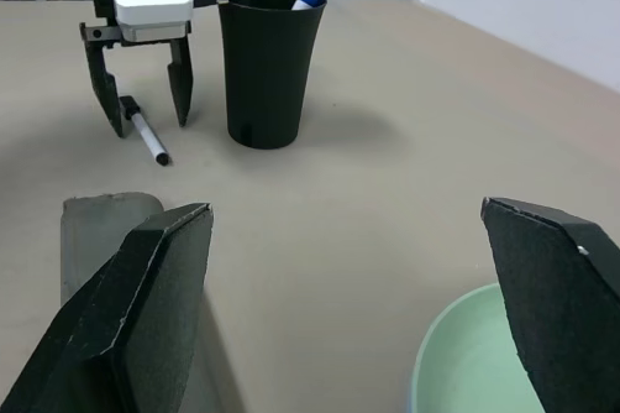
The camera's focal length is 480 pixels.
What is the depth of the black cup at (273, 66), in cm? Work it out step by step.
Actual size ~ 5.8 cm
Edge pixels: (225, 56), (306, 73)
Size in pixels = sqrt((306 - 225)**2 + (73 - 56)**2) = 83 px
Distance = focal length * actual size / size in pixels = 480 * 5.8 / 83 = 33.5 cm
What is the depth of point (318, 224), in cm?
30.9
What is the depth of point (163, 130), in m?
0.382
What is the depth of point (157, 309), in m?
0.070
